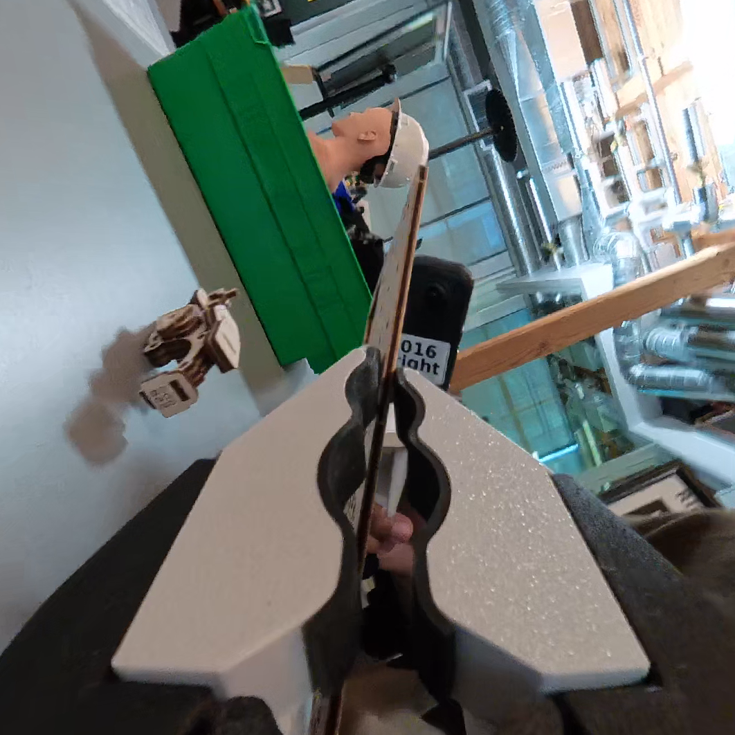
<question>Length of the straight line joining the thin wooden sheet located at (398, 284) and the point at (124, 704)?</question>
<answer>4.5 in</answer>
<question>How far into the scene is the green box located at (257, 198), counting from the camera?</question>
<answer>19.6 in</answer>
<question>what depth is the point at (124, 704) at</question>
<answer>2.3 in</answer>
